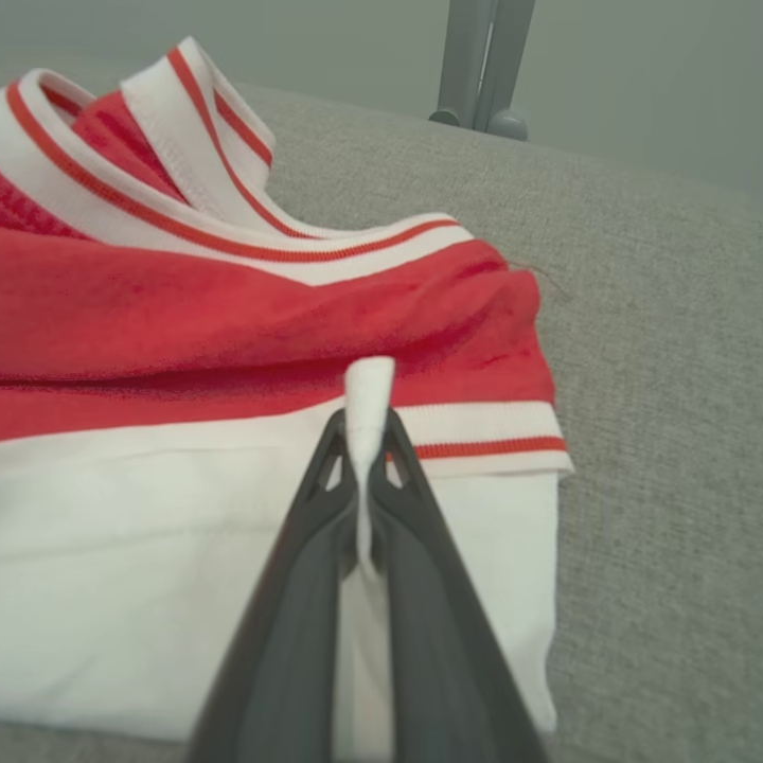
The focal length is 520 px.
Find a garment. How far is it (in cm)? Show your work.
Pixel: (17, 340)
Endpoints: (88, 726), (126, 83)
Size in pixels = √((126 − 88)² + (726 − 83)²) = 644 px
Physical size ≈ 13.9 cm
Distance = focal length × physical size ÷ size in pixels = 520 × 13.9 ÷ 644 = 11.2 cm
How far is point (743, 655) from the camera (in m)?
0.10
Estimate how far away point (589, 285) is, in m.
0.16
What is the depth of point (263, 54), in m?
0.55
